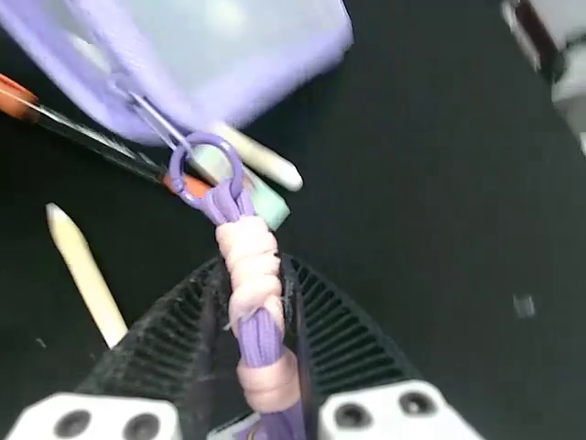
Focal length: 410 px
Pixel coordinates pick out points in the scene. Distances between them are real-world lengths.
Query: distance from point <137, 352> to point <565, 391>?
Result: about 37.1 centimetres
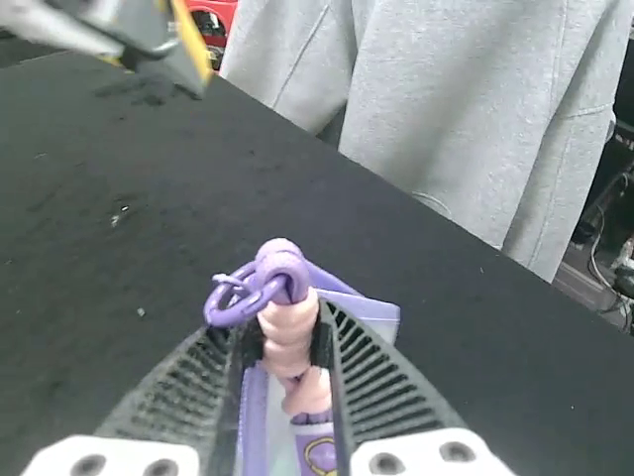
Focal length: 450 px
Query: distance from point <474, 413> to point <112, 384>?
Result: about 25.2 centimetres
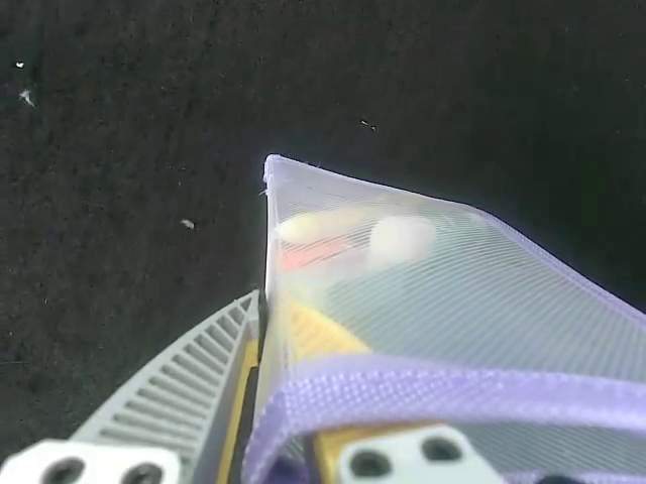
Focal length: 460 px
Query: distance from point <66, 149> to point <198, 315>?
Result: about 11.8 centimetres
